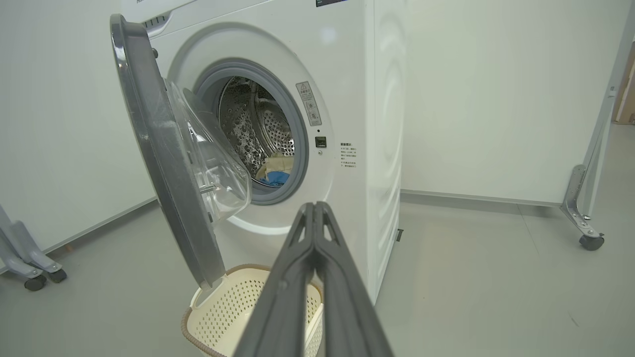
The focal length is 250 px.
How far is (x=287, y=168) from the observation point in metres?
0.687

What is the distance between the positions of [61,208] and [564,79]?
76.35 inches

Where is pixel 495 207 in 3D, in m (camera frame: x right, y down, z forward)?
(0.761, 0.130, 1.025)

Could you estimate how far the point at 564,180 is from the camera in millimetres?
840

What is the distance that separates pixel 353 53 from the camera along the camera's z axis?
1.186ft

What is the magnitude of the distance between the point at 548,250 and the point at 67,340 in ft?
4.787

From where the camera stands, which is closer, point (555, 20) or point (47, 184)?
point (555, 20)

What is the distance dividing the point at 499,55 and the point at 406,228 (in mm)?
670

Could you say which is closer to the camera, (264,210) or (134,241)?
(264,210)

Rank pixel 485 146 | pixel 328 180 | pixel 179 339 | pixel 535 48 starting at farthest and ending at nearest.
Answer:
pixel 485 146 > pixel 535 48 > pixel 179 339 > pixel 328 180

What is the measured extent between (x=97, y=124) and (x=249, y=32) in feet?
3.497

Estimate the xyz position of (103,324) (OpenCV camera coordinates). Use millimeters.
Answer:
(-608, 423, 675)

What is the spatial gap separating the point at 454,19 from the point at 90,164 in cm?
156.4

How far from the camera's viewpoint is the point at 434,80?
88.6cm

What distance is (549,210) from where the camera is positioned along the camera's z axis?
95.2 cm

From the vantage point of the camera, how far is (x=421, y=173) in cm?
103.7

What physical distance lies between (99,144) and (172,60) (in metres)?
0.886

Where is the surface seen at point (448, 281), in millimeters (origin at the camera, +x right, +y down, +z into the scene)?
(381, 300, 696)

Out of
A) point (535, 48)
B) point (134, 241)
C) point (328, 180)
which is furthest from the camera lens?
point (134, 241)

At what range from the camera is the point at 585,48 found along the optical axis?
690mm

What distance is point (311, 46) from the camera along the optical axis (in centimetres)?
38.4

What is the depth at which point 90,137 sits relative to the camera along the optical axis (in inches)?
41.27

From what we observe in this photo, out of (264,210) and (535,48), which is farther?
(535,48)
